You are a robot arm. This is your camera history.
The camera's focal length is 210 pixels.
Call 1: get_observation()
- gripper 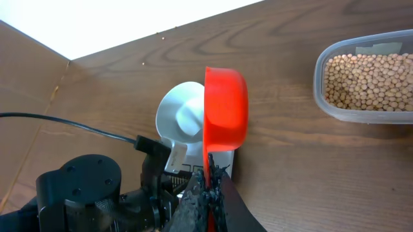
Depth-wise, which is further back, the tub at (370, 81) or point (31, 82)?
point (31, 82)
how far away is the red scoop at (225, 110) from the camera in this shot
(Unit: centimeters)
10.4
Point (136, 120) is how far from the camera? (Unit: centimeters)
55.9
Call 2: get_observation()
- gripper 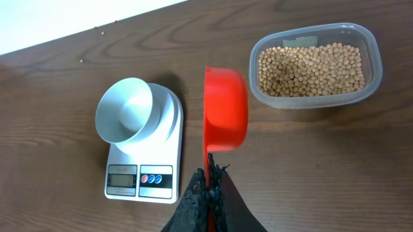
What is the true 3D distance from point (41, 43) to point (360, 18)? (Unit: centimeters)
88.4
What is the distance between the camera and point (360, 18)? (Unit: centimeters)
35.4
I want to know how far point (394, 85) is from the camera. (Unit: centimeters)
30.3
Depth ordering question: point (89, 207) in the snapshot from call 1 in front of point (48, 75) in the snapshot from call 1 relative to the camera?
Yep.
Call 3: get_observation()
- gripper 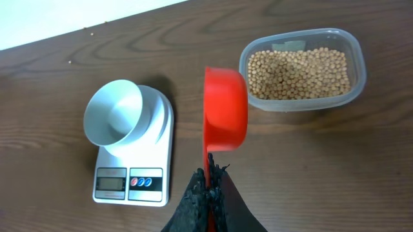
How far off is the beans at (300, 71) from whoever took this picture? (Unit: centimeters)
31.0
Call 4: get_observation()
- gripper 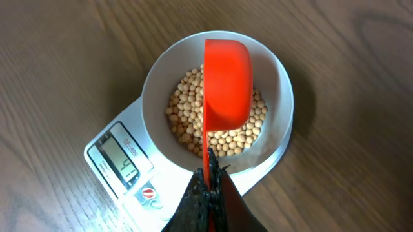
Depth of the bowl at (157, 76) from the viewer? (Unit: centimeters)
18.0
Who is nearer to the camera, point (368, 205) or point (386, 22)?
point (368, 205)
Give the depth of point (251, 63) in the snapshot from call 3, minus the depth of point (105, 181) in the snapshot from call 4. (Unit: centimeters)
10.1
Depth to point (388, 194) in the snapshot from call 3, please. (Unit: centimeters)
26.9
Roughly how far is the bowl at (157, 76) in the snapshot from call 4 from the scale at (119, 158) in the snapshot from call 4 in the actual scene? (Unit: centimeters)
10.8
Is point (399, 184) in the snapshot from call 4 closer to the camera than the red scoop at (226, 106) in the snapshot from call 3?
Nope.
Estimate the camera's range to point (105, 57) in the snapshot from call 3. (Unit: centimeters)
53.2
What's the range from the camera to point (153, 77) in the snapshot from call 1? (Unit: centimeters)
59.3
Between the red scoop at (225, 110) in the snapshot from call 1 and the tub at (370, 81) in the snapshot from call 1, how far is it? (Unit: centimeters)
27.4
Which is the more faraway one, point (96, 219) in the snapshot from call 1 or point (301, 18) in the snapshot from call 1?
point (301, 18) in the snapshot from call 1
